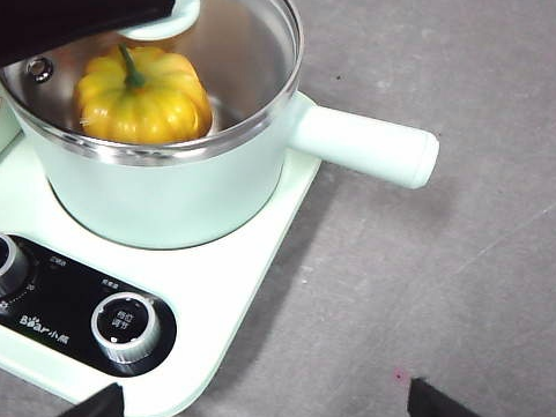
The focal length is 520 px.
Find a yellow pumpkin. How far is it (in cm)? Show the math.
Location: (141, 95)
Edge pixels: (75, 94), (206, 94)
Span in the image = 206 − 75 = 131 px
True span ≈ 7.7 cm
Depth = focal length × true span / span in the image = 520 × 7.7 / 131 = 30.6 cm
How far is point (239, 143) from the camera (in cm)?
25.2
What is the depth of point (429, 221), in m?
0.404
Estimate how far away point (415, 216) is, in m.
0.405
